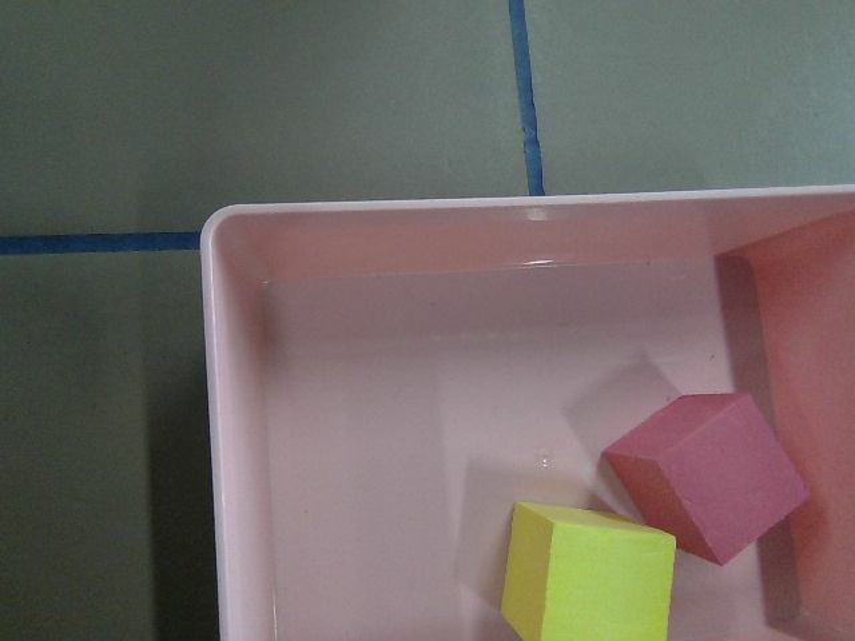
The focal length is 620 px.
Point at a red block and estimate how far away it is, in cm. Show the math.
Pixel: (704, 468)
Endpoints: (665, 408), (751, 541)
Size in pixels = √((751 - 665)² + (541 - 408)²) = 158 px
Actual size ≈ 8.3 cm
Distance from the camera = focal length × actual size / size in pixels = 620 × 8.3 / 158 = 32.6 cm
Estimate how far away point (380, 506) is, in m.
0.338
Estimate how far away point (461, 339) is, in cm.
35.7
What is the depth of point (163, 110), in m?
0.349
